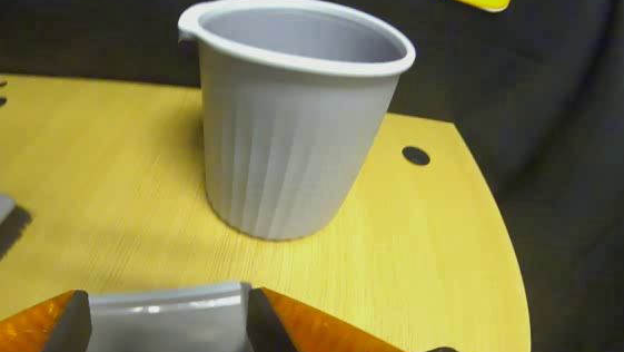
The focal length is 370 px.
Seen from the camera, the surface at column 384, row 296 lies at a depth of 37.4cm.
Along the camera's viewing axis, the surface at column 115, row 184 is 40.9cm out.
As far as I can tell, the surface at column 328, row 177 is 33.1cm from the camera.
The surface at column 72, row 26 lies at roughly 46.8cm from the camera.
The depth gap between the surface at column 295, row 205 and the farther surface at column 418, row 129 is 28.9cm.
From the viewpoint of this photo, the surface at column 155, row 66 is 56.8cm away.
